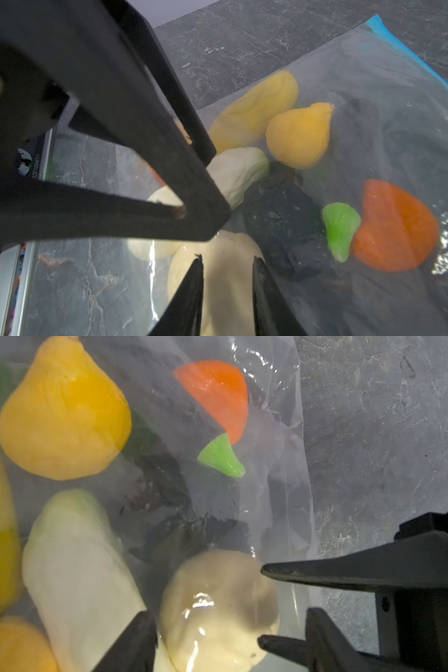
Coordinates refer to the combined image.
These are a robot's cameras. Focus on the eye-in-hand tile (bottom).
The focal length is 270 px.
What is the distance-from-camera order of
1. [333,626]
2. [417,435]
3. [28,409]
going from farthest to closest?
[417,435] > [28,409] > [333,626]

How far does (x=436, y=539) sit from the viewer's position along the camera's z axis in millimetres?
117

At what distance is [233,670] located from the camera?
0.151m

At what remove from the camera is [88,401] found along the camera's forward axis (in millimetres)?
119

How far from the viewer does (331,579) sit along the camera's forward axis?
0.125m

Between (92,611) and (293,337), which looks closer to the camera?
(92,611)

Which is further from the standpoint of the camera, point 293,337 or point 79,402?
point 293,337

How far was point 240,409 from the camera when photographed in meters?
0.191

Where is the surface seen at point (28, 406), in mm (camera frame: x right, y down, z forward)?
(-82, -39, 112)

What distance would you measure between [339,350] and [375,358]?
0.274 ft

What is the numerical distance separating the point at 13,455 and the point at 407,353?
52.6 cm

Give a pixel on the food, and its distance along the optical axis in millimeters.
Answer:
(63, 411), 115 millimeters

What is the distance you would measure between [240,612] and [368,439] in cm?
29.0

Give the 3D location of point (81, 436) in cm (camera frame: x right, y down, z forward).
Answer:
(-6.4, -2.9, 12.2)

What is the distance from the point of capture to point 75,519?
0.426ft

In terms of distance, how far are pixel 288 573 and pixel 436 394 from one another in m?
0.529

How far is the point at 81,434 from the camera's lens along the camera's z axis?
12.2cm

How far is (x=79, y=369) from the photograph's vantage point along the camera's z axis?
115mm
